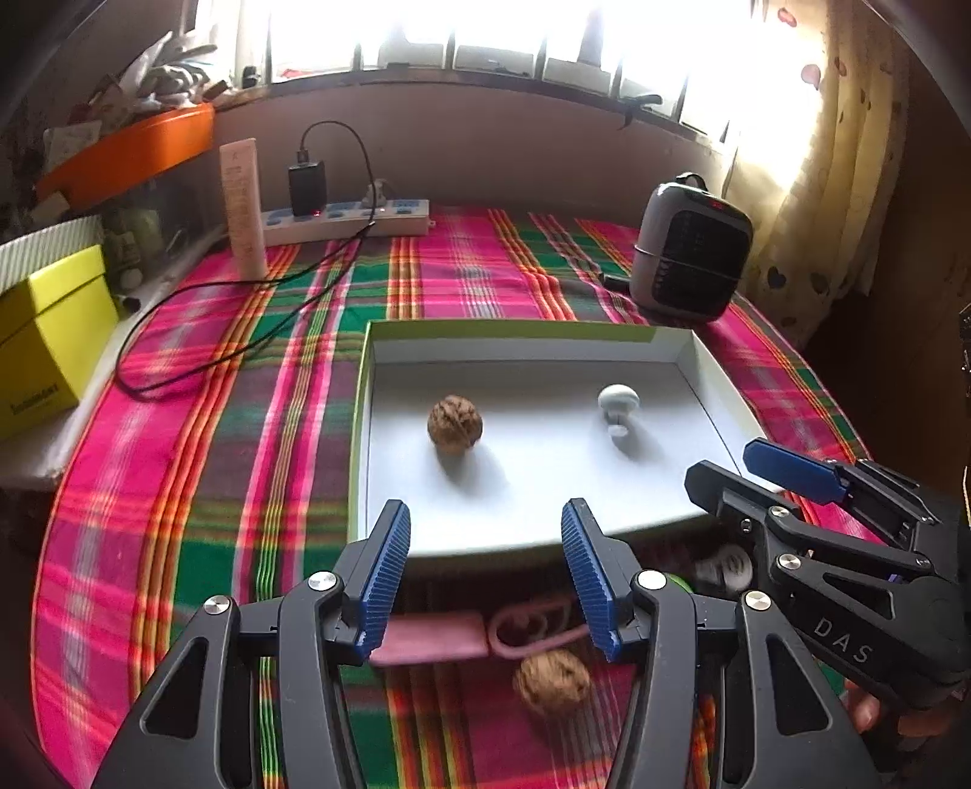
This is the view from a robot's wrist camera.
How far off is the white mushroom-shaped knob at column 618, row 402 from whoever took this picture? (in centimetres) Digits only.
21.4
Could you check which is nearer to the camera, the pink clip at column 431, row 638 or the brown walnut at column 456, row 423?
pink clip
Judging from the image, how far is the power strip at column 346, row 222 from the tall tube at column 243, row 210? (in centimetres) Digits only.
13.5
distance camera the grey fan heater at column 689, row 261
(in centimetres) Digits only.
28.5
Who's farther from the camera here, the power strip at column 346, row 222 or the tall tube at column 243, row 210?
power strip
